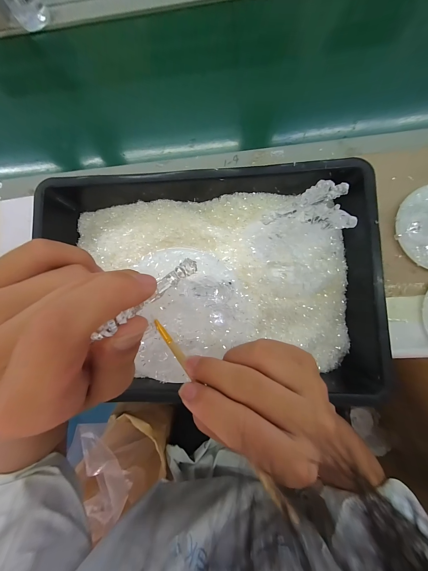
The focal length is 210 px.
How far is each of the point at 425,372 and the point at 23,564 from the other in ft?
2.878

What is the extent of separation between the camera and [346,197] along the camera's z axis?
265 mm

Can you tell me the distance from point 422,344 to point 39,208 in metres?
0.558

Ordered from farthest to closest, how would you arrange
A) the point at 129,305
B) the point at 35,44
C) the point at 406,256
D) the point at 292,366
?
the point at 35,44, the point at 406,256, the point at 292,366, the point at 129,305

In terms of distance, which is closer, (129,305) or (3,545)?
(129,305)

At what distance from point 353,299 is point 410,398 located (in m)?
0.664

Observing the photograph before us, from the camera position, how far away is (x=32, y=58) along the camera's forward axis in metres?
0.448

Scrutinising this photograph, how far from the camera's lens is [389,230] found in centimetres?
32.7

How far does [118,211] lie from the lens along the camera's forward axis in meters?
0.317

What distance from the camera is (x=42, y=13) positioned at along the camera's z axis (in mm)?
402

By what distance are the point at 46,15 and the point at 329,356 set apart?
2.541 ft

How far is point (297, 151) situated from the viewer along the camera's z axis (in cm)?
33.8

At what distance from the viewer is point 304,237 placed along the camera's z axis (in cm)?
27.7

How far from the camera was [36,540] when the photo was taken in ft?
0.694

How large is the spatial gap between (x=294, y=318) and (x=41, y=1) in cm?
71.9

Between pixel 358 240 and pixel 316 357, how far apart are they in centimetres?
15.6

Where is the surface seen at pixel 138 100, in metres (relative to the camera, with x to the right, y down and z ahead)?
(-0.178, -0.437, 0.505)

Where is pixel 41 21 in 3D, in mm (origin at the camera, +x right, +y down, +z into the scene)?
(-327, -500, 406)

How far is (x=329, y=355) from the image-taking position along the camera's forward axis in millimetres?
279

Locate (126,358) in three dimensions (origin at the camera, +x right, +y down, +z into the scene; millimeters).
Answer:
(-43, 36, 106)

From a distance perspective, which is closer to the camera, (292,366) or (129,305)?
(129,305)

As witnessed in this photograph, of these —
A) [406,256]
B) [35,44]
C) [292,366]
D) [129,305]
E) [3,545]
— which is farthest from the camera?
[35,44]

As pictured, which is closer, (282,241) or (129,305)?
(129,305)
